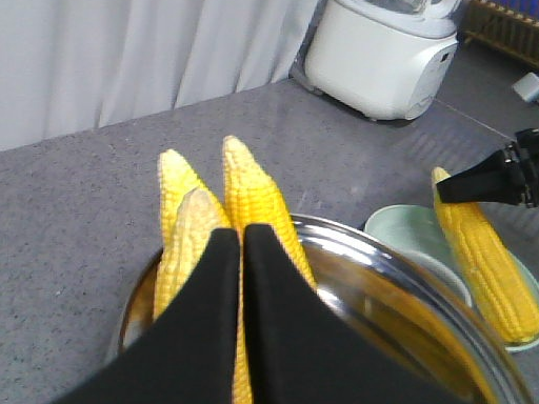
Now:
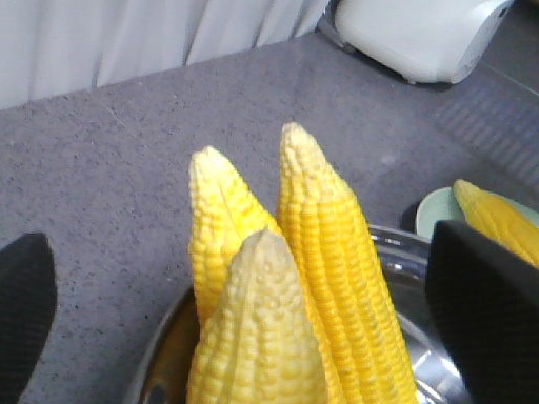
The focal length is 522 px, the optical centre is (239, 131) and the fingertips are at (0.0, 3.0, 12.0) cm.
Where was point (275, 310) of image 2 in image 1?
[201, 232]
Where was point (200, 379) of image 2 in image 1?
[161, 279]
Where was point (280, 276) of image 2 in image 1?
[204, 213]
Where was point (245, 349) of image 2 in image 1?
[185, 255]
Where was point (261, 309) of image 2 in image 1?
[193, 232]
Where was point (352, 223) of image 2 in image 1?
[272, 202]
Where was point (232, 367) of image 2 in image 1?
[177, 266]
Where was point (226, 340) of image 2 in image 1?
[174, 252]
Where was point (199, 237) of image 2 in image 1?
[164, 207]
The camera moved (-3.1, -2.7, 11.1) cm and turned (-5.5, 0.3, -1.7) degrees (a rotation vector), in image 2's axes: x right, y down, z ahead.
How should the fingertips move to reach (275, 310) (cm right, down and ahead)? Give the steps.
In image 1: (201, 232)
Lens distortion: small
Without the rotation = (201, 232) rotated by (5.5, -0.3, 1.7) degrees = (197, 180)
Shift in y = 180 - 310 = -130 px
Pixels from centre = 180 - 131 = 49 px
Depth = (focal length * move down - pixels from centre * move ahead) / shift = (522 * (-2.7) - 49 * 11.1) / (-130) = (-1409.4 - 543.9) / (-130) = -1953.3 / (-130) = 15.0 cm
Right of the camera = (x - centre x) * depth / focal length = (275 - 239) * 15.0 / 522 = 1.0 cm
Down from the camera = (y - centre y) * depth / focal length = (310 - 131) * 15.0 / 522 = 5.1 cm
From the fingertips = (right, down, depth) - fingertips = (1.0, 5.1, 15.0) - (0.0, 3.0, 12.0) = (1.0, 2.1, 3.0) cm
Would the fingertips close on that exact spot? no
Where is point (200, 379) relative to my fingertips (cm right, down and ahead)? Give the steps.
In image 1: (161, 279)
Lens distortion: small
Without the rotation = (161, 279) rotated by (5.5, -0.3, 1.7) degrees = (156, 224)
Shift in y = 224 - 379 = -155 px
Pixels from centre = 224 - 131 = 93 px
Depth = (focal length * move down - pixels from centre * move ahead) / shift = (522 * (-2.7) - 93 * 11.1) / (-155) = (-1409.4 - 1032.3) / (-155) = -2441.7 / (-155) = 15.8 cm
Right of the camera = (x - centre x) * depth / focal length = (200 - 239) * 15.8 / 522 = -1.2 cm
Down from the camera = (y - centre y) * depth / focal length = (379 - 131) * 15.8 / 522 = 7.5 cm
From the fingertips = (right, down, depth) - fingertips = (-1.2, 7.5, 15.8) - (0.0, 3.0, 12.0) = (-1.2, 4.5, 3.8) cm
Would the fingertips close on that exact spot? no
